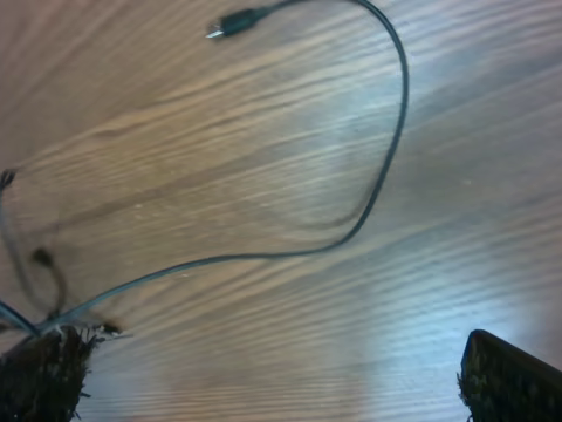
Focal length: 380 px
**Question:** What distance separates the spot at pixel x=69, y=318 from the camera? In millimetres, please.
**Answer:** 434 millimetres

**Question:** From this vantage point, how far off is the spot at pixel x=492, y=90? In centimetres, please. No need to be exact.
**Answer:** 25 centimetres

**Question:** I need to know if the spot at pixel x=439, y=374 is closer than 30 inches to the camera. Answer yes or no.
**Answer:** yes

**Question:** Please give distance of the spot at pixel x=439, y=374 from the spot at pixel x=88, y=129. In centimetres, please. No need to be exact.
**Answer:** 38 centimetres

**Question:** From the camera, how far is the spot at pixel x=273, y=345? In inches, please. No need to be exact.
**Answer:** 14 inches

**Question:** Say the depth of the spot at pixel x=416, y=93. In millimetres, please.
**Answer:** 268 millimetres

